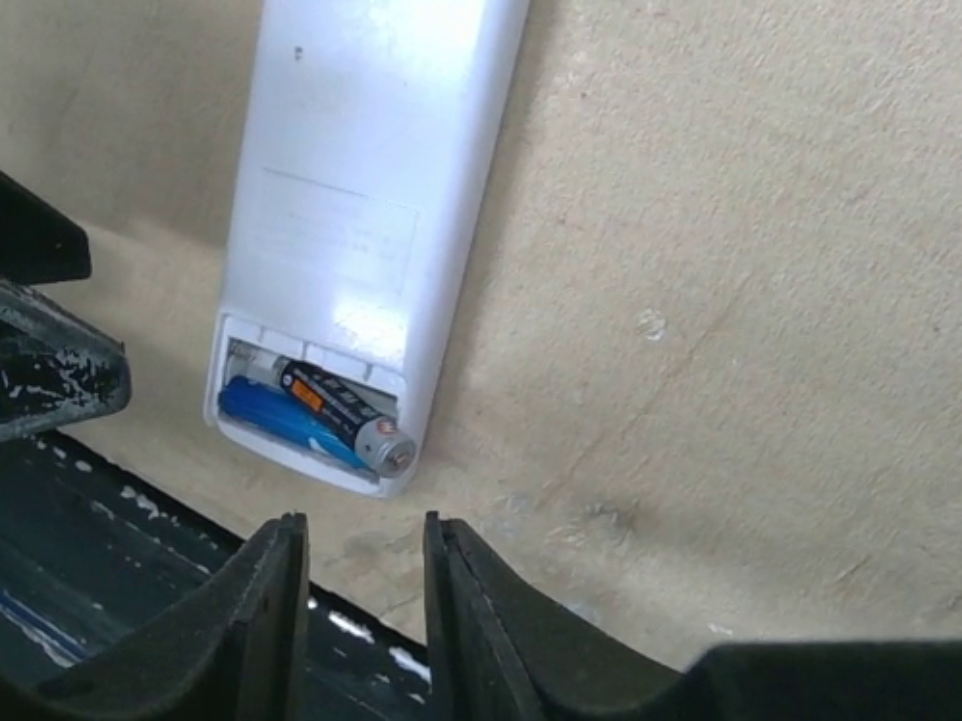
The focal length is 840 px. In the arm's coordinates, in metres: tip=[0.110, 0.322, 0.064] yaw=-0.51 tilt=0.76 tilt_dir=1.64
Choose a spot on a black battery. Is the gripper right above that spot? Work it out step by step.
Black battery: pixel (336, 413)
Spot straight below the gripper: (473, 455)
Gap right in the image ≈ -0.024 m
Gap up in the image ≈ 0.013 m
Image right, in the arm's axes = (cos(yaw), sin(yaw)) = (cos(-0.51), sin(-0.51)) = (0.873, -0.488)
Image up, in the arm's axes = (-sin(yaw), cos(yaw)) = (0.488, 0.873)
Move = gap right × image right + gap up × image up = -0.024 × (0.873, -0.488) + 0.013 × (0.488, 0.873) = (-0.015, 0.023) m
New position = tip + move = (0.110, 0.322) + (-0.015, 0.023) = (0.095, 0.345) m
Length of the move = √((-0.015)² + 0.023²) = 0.027 m
Lined up (within 0.02 m)? 0.027 ≥ 0.02, so no
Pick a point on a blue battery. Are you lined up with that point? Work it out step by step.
Blue battery: pixel (274, 413)
Spot straight below the gripper: (473, 455)
Gap right in the image ≈ -0.045 m
Gap up in the image ≈ 0.008 m
Image right, in the arm's axes = (cos(yaw), sin(yaw)) = (cos(-0.51), sin(-0.51)) = (0.873, -0.488)
Image up, in the arm's axes = (-sin(yaw), cos(yaw)) = (0.488, 0.873)
Move = gap right × image right + gap up × image up = -0.045 × (0.873, -0.488) + 0.008 × (0.488, 0.873) = (-0.035, 0.029) m
New position = tip + move = (0.110, 0.322) + (-0.035, 0.029) = (0.075, 0.351) m
Length of the move = √((-0.035)² + 0.029²) = 0.045 m
Lined up (within 0.02 m)? 0.045 ≥ 0.02, so no
